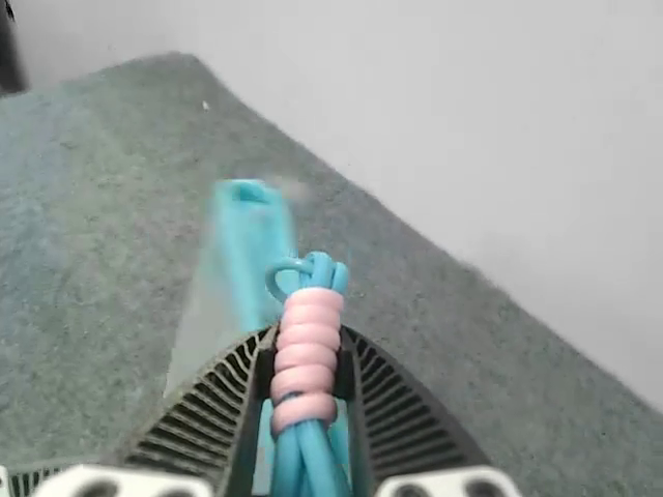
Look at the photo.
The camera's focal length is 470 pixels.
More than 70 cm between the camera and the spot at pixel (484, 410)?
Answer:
no
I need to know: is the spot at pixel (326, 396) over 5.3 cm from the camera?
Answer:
yes
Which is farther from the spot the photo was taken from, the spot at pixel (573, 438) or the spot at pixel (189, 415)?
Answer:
The spot at pixel (573, 438), by depth.
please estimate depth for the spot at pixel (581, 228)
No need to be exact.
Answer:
It's roughly 43 cm from the lens.
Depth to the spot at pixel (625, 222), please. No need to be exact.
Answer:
Estimated at 40 cm.
